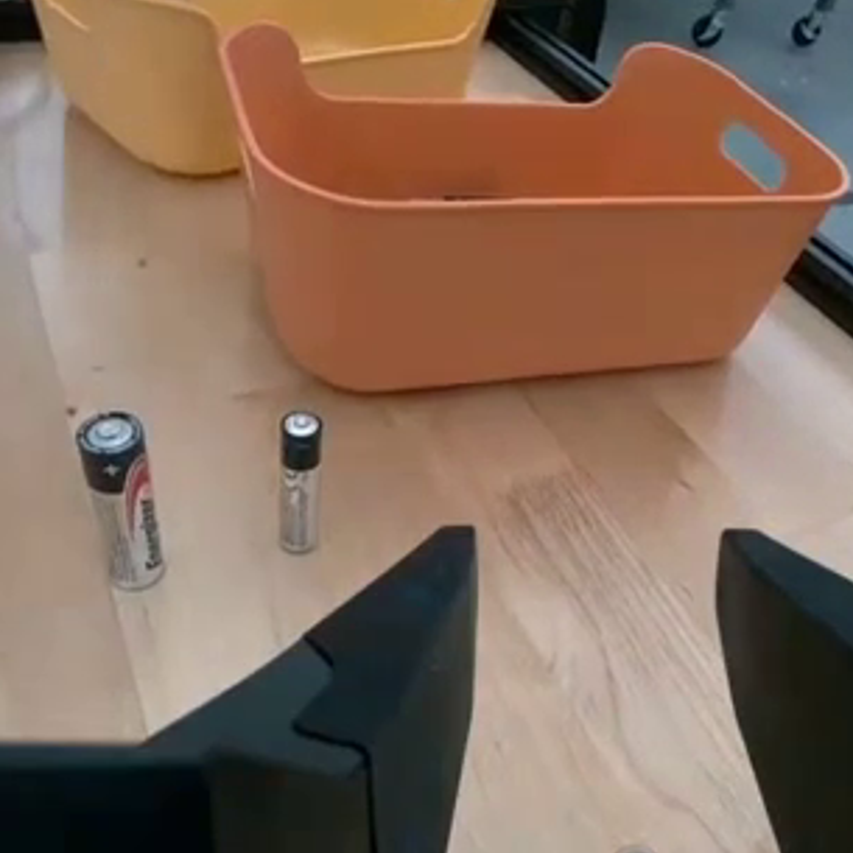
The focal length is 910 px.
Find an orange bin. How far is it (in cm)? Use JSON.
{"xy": [496, 241], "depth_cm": 26.2}
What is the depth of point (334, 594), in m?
0.24
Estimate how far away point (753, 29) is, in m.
3.80
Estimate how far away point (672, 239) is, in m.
0.28
